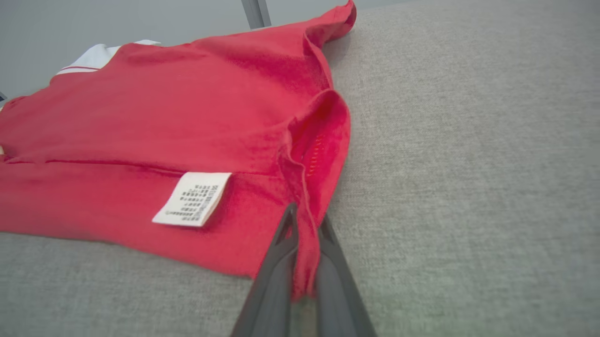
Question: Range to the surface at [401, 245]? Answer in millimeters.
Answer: Depth: 90 millimeters.

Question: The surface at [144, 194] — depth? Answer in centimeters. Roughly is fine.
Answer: I'd estimate 12 centimeters.

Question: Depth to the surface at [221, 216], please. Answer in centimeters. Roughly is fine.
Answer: Maybe 11 centimeters.

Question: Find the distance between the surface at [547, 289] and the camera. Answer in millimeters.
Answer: 74 millimeters from the camera.

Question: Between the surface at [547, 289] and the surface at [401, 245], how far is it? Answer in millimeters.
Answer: About 49 millimeters.

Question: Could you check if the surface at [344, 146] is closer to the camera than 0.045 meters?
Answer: Nope.

